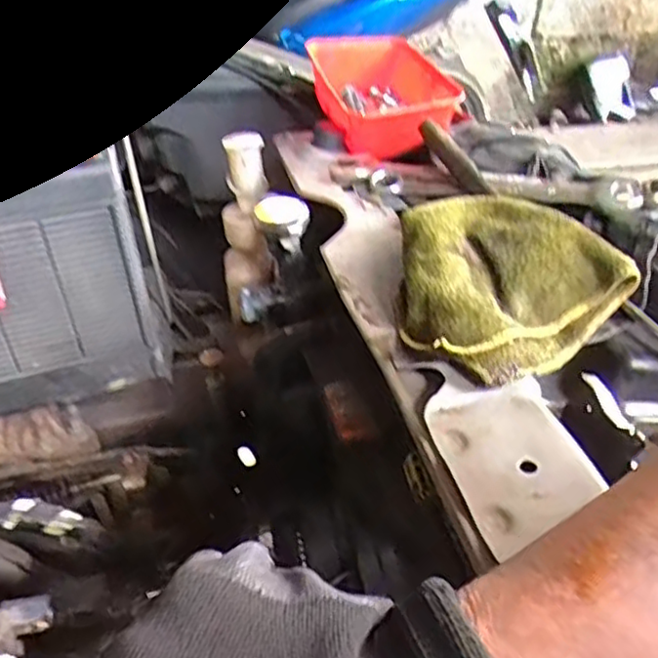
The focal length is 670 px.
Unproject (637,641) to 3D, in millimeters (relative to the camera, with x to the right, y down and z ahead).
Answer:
(70, 71, 151)

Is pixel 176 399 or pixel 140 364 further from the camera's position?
pixel 176 399

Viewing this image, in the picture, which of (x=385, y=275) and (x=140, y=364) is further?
(x=140, y=364)

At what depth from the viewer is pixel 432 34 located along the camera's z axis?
259.8 centimetres

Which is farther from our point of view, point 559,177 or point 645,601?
point 559,177

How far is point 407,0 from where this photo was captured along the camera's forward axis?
187.0 centimetres

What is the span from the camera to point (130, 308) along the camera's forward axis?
0.538 meters

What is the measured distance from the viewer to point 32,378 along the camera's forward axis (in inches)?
21.65

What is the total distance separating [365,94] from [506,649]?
65.6 centimetres

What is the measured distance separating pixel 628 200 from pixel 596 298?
11.5 centimetres

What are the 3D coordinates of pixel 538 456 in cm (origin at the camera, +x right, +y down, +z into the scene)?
(9.6, 5.8, 30.8)

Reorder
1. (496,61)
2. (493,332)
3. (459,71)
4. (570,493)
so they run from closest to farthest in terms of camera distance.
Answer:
(570,493), (493,332), (459,71), (496,61)

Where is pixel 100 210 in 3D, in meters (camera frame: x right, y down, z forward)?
(-0.167, -0.086, 0.489)

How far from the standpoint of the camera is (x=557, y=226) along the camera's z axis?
1.302 ft

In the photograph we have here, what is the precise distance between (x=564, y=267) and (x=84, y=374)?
1.275 feet

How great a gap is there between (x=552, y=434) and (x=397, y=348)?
0.100 m

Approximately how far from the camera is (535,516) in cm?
28.1

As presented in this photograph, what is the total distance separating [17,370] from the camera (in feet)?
1.770

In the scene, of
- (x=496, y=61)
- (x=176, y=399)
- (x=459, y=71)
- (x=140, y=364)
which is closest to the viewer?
(x=140, y=364)

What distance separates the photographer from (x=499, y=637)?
0.157 m

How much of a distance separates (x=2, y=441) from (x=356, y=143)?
467mm

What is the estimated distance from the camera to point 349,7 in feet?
6.037

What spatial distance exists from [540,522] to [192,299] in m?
0.611
